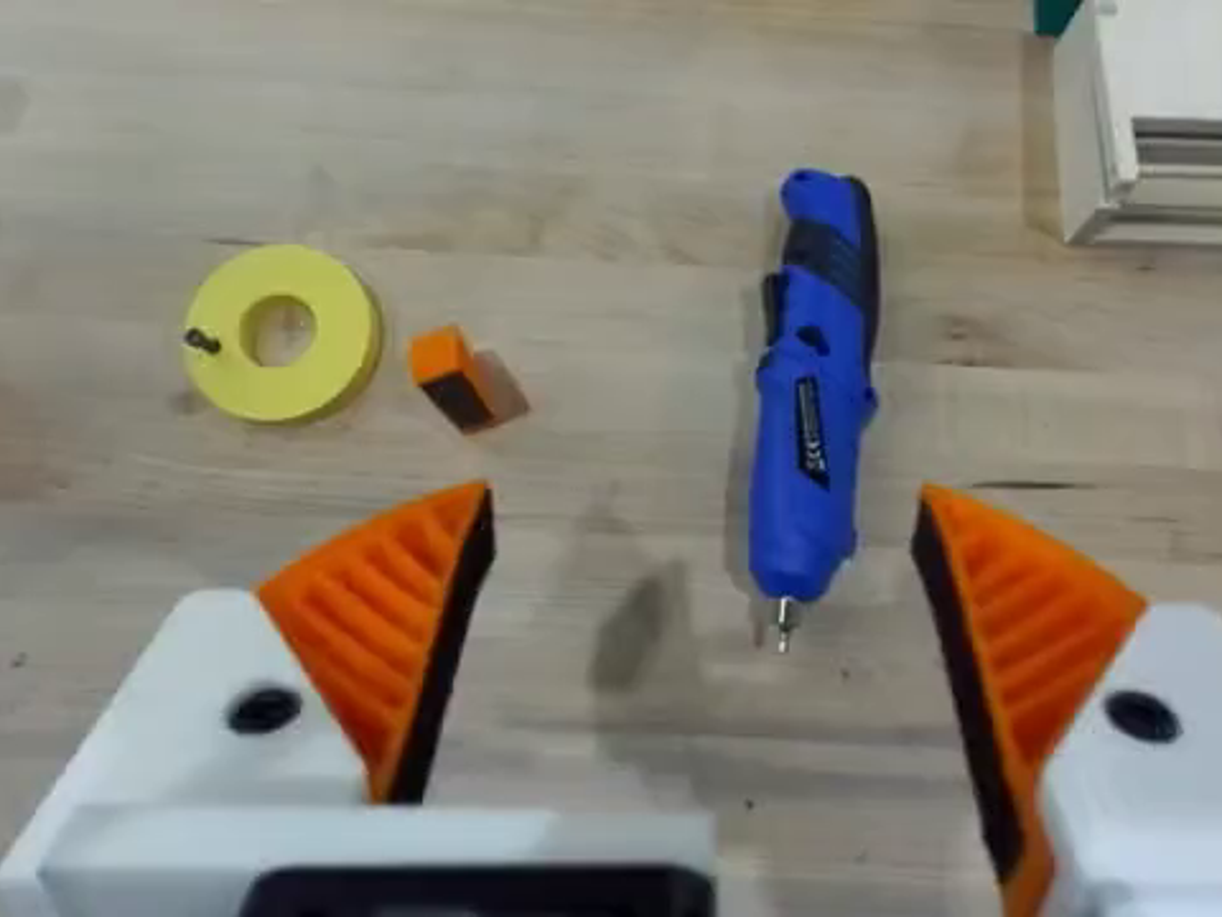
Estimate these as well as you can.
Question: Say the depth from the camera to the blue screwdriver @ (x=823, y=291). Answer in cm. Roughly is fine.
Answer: 42 cm, roughly.

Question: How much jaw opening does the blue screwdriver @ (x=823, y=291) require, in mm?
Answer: Probably around 51 mm.

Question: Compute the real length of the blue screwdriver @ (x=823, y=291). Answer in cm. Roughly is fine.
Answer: Somewhere around 20 cm.

